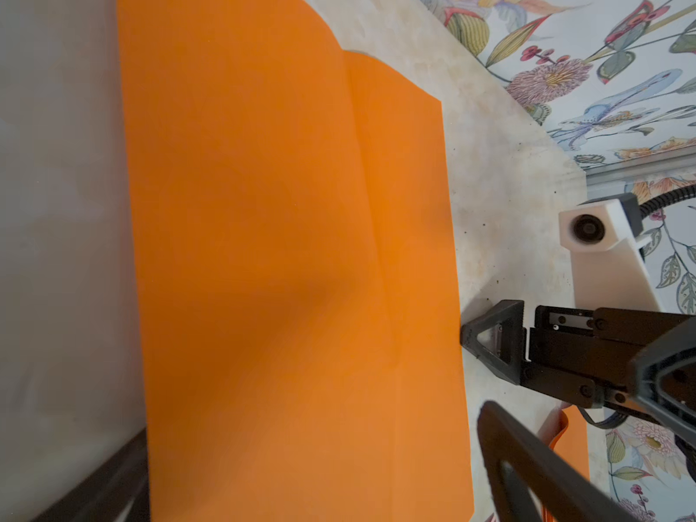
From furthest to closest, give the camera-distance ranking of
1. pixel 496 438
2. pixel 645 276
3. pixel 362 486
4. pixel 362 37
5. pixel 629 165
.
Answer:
pixel 629 165
pixel 645 276
pixel 362 37
pixel 362 486
pixel 496 438

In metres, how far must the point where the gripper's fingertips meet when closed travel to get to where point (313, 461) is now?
0.041

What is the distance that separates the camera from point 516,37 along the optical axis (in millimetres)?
264

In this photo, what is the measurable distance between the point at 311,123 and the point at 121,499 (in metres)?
0.132

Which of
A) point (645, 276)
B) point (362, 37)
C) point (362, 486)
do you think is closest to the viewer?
point (362, 486)

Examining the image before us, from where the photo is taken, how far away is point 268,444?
0.109 m

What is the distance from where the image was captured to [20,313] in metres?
0.071

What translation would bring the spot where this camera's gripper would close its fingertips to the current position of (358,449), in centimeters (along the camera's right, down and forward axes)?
(0.9, 3.5, 4.5)

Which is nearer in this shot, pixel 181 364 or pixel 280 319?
pixel 181 364

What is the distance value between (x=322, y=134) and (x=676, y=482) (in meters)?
0.942

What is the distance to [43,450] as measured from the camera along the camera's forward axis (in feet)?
0.241

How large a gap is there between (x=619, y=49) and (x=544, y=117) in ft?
0.429

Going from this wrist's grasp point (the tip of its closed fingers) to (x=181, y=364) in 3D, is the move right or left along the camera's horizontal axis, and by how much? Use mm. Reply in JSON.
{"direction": "left", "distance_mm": 49}

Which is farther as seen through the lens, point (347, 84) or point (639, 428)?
point (639, 428)

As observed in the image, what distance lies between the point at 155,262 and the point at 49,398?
41mm

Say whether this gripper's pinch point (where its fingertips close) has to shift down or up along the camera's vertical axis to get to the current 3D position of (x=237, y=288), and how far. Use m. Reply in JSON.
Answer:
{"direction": "up", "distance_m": 0.039}

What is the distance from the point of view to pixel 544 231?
40.0 cm

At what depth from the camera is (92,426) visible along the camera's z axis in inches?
3.16

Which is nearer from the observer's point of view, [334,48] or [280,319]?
[280,319]

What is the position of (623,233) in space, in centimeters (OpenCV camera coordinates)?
(18.6, -1.8, 20.5)

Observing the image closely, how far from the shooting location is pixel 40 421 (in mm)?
73

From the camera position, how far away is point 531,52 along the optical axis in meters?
0.284

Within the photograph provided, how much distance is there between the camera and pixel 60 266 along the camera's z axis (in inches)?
3.02

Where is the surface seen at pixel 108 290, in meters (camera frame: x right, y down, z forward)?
(-0.071, 0.008, 0.084)

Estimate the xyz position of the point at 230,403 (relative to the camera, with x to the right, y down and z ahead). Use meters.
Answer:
(-0.041, 0.046, 0.100)

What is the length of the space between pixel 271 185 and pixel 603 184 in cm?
83.1

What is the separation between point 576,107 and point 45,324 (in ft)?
1.765
